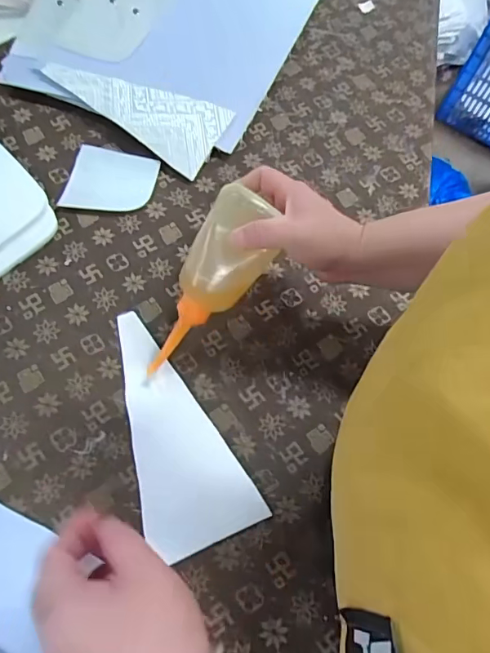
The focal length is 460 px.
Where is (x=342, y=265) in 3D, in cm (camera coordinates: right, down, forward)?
(8.2, -5.1, 38.3)

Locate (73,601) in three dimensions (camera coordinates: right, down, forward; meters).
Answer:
(-0.087, 0.140, 0.234)

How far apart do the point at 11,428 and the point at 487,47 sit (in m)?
1.581

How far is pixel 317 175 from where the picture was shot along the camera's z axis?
544 mm

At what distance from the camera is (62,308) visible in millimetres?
462

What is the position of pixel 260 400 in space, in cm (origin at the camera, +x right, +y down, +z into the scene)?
(1.5, 7.1, 44.1)

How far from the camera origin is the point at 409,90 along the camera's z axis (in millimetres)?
595

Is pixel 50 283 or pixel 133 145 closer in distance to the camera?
pixel 50 283

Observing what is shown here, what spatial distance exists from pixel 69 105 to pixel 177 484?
0.450m

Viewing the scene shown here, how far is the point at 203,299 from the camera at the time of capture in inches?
15.95

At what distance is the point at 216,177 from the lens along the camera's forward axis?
0.534 meters

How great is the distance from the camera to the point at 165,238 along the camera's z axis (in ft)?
1.638

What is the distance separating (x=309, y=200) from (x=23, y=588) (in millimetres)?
394

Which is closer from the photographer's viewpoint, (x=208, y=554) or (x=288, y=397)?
(x=208, y=554)

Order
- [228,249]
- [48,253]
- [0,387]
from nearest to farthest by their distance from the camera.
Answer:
[228,249] → [0,387] → [48,253]

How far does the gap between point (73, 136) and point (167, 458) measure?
385mm

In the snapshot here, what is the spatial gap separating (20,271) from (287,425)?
0.315 meters

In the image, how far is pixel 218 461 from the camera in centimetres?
41.6

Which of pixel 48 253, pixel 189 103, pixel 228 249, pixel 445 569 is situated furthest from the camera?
pixel 189 103

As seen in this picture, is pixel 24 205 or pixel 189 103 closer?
pixel 24 205

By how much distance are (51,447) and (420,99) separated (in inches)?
23.34

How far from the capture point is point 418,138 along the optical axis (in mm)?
567

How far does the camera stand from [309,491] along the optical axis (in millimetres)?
411
